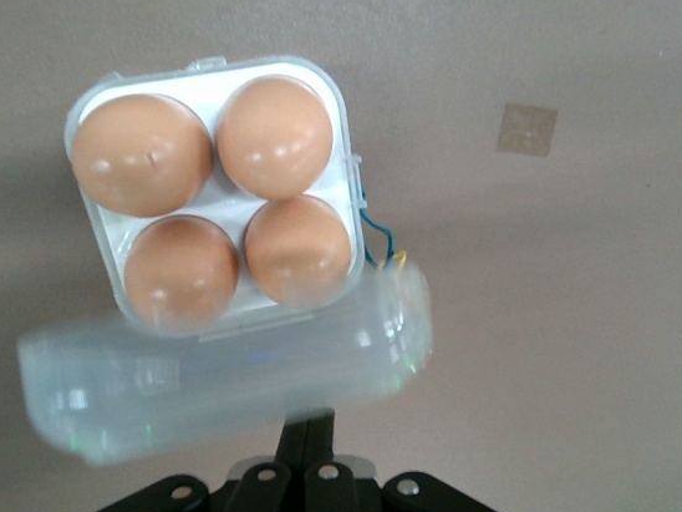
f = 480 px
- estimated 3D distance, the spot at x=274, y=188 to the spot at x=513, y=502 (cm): 28.7
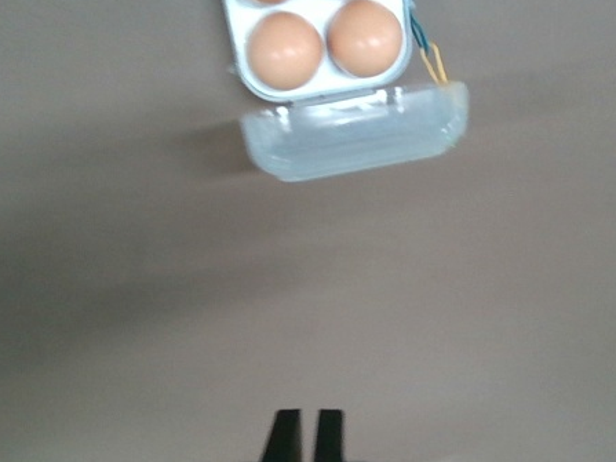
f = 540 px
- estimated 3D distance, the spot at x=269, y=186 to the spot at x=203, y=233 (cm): 5.7
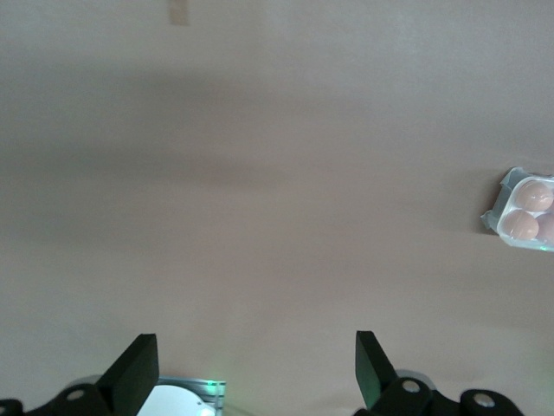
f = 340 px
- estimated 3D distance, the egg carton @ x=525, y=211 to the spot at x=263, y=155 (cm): 38.0
